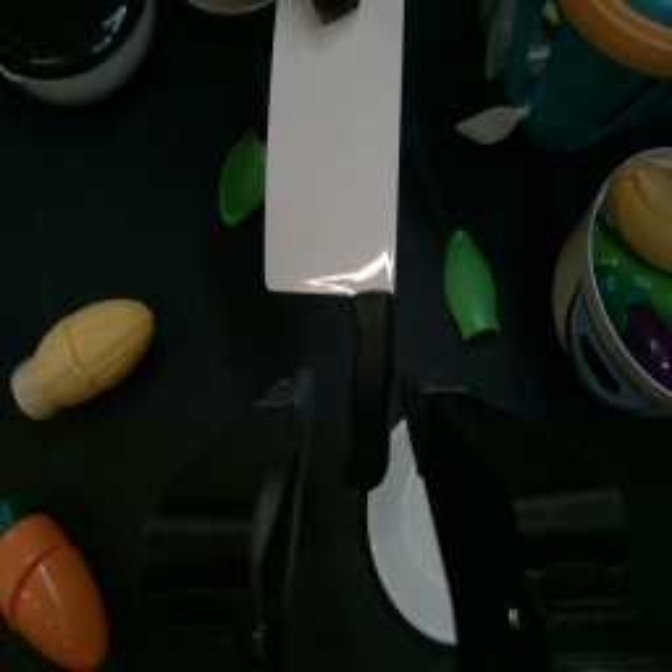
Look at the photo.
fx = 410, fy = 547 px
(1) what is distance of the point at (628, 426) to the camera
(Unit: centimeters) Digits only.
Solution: 26.5
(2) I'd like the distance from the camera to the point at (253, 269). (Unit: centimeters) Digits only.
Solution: 28.0
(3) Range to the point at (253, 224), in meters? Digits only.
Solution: 0.287
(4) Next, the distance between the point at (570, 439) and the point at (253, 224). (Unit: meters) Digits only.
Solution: 0.236
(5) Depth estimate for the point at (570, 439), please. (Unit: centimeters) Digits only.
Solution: 26.2
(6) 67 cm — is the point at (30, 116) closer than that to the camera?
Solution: yes
